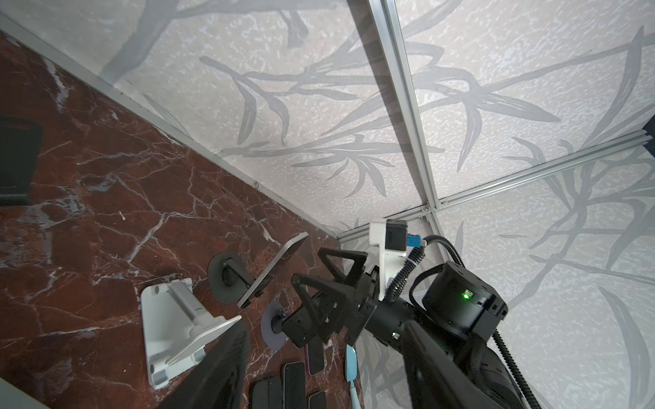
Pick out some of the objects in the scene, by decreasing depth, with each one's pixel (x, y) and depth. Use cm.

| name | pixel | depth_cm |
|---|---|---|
| black smartphone | [293, 379] | 46.3 |
| white foldable stand | [177, 327] | 30.6 |

